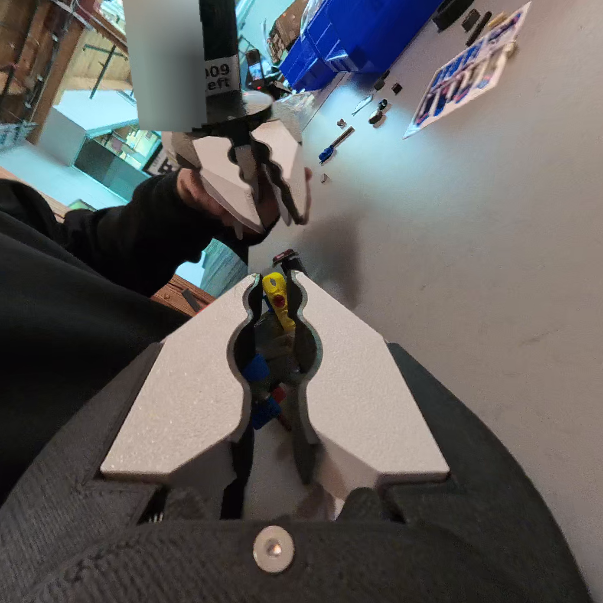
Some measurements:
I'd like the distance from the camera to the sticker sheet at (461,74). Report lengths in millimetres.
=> 286
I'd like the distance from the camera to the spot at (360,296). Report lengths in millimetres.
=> 228
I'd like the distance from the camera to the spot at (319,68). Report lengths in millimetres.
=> 775
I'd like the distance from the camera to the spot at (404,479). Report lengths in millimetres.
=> 64
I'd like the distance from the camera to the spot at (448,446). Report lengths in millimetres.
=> 70
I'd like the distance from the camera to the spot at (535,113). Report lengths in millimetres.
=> 195
